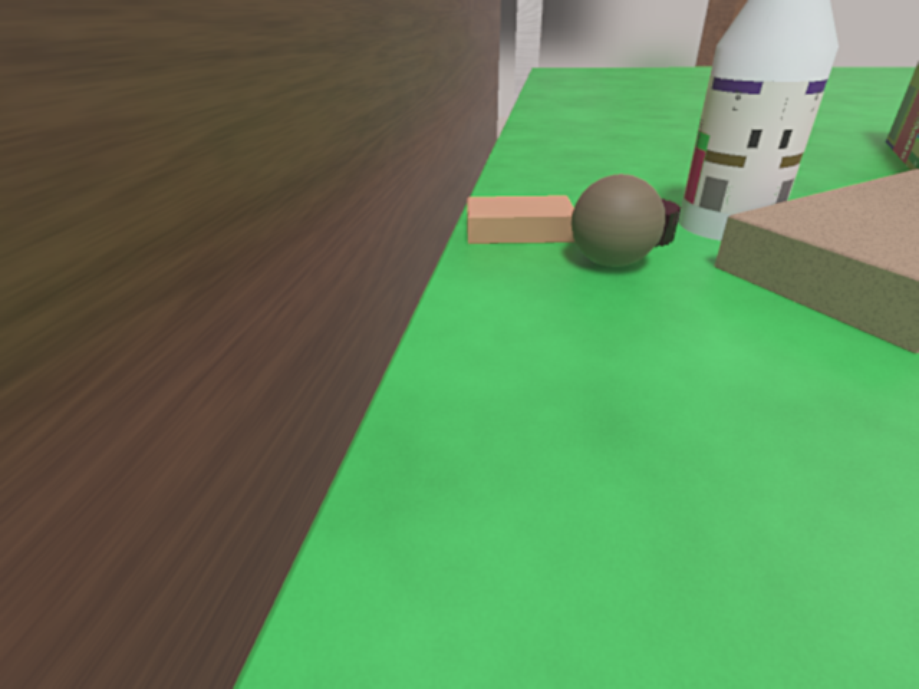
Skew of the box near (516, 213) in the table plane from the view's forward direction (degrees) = 89
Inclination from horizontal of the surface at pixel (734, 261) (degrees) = 90
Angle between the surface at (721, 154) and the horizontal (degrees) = 90
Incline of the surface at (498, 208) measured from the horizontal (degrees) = 1
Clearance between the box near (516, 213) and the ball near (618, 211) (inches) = 0.4
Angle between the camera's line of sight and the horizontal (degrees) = 33
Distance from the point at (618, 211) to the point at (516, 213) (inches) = 2.5
